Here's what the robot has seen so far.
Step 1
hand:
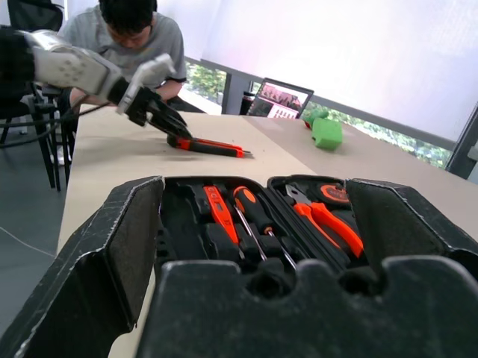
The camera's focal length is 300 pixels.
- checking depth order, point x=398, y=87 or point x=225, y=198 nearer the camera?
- point x=225, y=198
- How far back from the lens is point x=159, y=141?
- 0.511 meters
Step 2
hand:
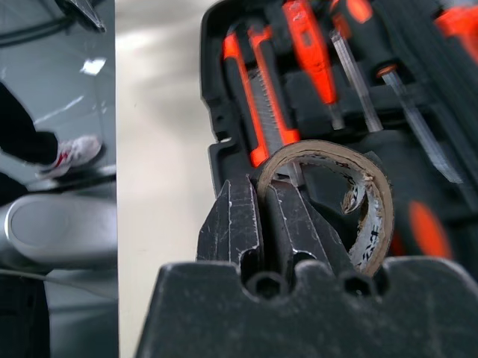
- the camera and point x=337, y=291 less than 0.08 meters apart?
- yep
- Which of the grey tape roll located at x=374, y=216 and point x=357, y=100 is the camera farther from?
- point x=357, y=100
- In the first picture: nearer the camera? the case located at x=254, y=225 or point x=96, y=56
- the case located at x=254, y=225
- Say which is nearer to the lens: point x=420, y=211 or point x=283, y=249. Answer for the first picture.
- point x=420, y=211
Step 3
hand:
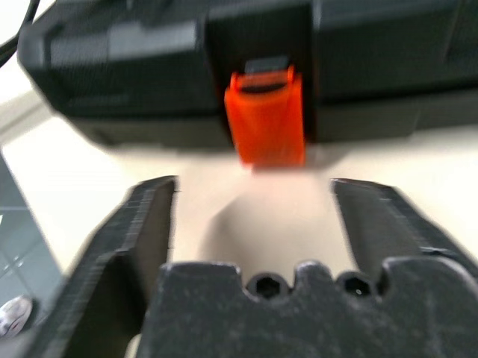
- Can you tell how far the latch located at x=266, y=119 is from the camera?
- 0.105 meters
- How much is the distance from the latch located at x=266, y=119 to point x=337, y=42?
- 0.033 meters
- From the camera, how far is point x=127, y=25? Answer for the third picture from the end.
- 0.890 meters
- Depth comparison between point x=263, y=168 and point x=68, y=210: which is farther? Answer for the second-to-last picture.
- point x=68, y=210
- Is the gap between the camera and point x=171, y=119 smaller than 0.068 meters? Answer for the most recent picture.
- nope
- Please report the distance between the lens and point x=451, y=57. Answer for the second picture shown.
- 0.186 meters
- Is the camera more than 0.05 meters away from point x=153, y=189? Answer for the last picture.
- yep
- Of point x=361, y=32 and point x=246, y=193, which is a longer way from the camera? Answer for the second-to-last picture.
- point x=361, y=32
